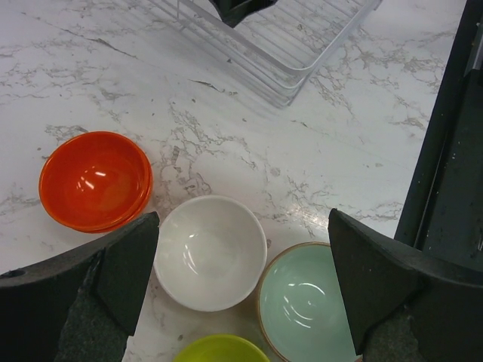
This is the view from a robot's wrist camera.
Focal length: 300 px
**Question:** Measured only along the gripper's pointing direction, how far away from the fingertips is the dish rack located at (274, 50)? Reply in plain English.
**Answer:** Along where the gripper points, the separation between its tips and the dish rack located at (274, 50) is 14.1in.

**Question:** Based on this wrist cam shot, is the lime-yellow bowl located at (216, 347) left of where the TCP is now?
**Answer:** Yes.

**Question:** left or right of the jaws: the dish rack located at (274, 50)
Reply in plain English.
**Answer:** For alignment with the dish rack located at (274, 50), the direction of travel is right.

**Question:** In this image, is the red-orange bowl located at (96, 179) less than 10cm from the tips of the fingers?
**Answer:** No.

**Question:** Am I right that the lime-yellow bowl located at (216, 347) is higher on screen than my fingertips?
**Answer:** No.

